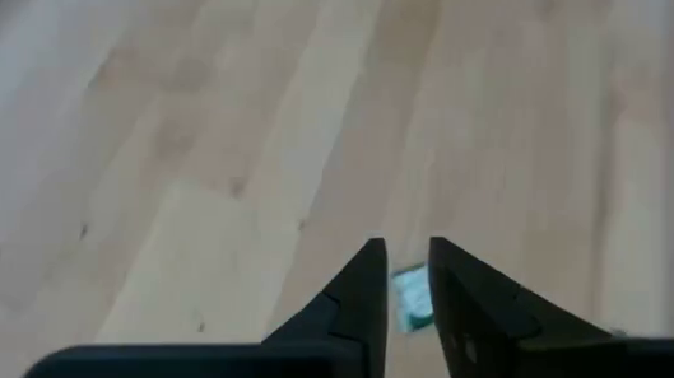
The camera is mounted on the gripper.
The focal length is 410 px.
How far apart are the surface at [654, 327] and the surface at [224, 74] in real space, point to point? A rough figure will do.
~34 cm

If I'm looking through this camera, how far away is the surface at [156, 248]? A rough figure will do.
~27 cm

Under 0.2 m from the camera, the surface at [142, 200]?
no

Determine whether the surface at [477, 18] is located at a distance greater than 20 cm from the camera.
yes

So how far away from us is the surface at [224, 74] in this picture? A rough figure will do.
~32 cm

